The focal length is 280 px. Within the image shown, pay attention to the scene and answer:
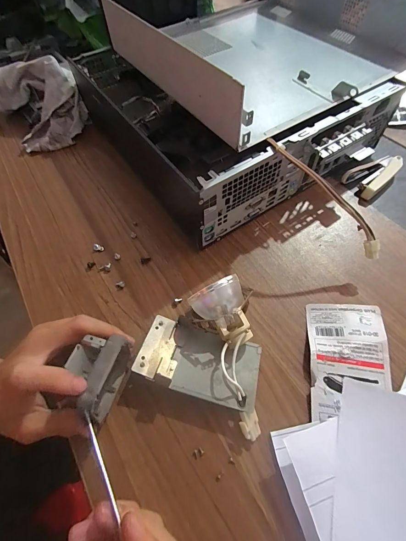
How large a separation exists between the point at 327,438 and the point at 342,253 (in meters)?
0.20

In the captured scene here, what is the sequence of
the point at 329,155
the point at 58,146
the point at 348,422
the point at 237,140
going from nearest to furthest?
1. the point at 348,422
2. the point at 237,140
3. the point at 329,155
4. the point at 58,146

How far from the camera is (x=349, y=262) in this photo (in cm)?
33.6

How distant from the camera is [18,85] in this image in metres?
0.46

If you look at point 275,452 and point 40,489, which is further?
point 40,489

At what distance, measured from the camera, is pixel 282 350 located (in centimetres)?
29.0

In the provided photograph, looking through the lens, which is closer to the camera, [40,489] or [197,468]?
[197,468]

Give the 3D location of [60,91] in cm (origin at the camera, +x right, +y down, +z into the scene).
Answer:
(-23.7, -30.1, 43.8)

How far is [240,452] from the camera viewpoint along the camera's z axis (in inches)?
9.92

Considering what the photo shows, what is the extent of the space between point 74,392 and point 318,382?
0.669 feet

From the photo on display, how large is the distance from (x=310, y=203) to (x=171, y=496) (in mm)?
346

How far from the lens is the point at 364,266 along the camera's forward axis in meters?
0.33

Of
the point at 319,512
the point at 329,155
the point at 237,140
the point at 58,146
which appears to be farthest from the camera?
the point at 58,146

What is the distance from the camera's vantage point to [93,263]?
0.34 meters

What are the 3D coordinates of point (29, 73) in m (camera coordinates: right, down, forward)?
(-0.292, -0.334, 0.438)

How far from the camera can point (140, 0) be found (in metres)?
0.42

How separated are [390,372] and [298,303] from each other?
9.7cm

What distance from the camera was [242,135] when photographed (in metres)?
0.28

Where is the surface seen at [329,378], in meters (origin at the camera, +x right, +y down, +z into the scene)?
(0.114, 0.094, 0.269)

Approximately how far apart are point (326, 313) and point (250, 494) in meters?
0.17

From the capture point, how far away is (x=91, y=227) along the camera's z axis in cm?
37.0

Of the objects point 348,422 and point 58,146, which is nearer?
point 348,422

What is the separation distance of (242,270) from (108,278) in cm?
15.7
